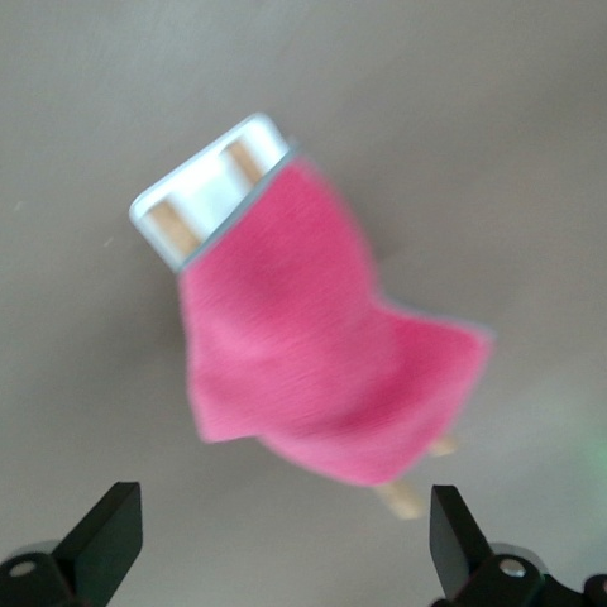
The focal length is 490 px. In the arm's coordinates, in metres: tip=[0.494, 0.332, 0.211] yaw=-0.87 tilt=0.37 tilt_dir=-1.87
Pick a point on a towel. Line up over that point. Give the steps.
Towel: at (309, 366)
Spot straight below the gripper: (260, 358)
Offset right in the picture ≈ 0.024 m
Offset up in the picture ≈ -0.004 m
Picture right, in the arm's axes = (cos(yaw), sin(yaw)) = (cos(-0.87), sin(-0.87)) = (0.645, -0.764)
Picture up, in the arm's axes = (-sin(yaw), cos(yaw)) = (0.764, 0.645)
Move = offset right × picture right + offset up × picture up = 0.024 × (0.645, -0.764) + (-0.004) × (0.764, 0.645) = (0.012, -0.021) m
New position = tip + move = (0.494, 0.332) + (0.012, -0.021) = (0.506, 0.311) m
Distance to move = √(0.012² + (-0.021)²) = 0.024 m
Already lined up (within 0.02 m)? 0.024 ≥ 0.02, so no
